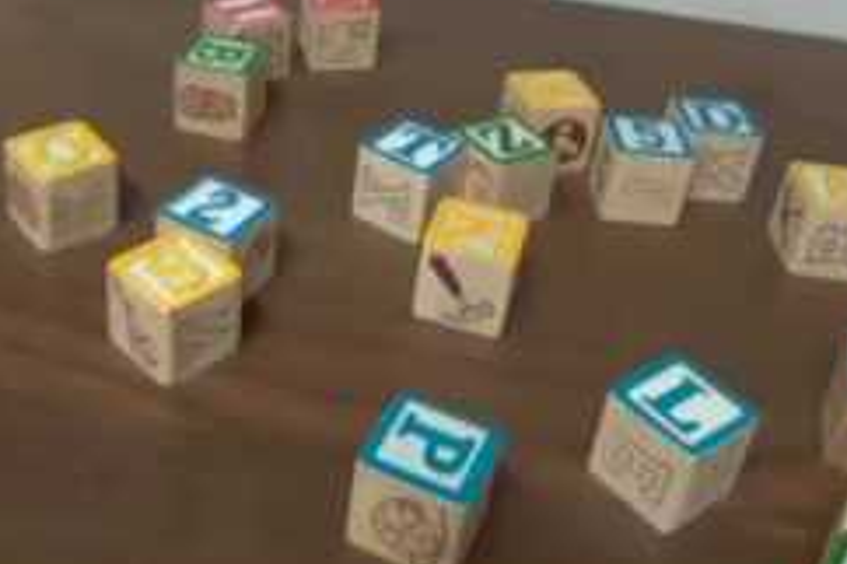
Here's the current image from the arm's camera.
the cube at (421, 481) aperture needed: 3 centimetres
depth to the cube at (421, 481): 28 centimetres
